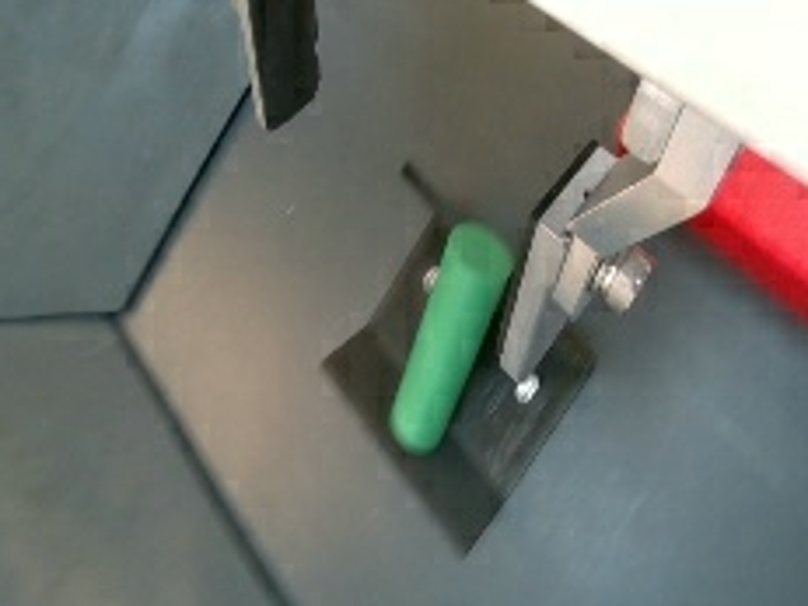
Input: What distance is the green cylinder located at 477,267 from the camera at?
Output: 25.5 cm
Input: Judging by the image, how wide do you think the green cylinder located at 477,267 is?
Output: 3.0 cm
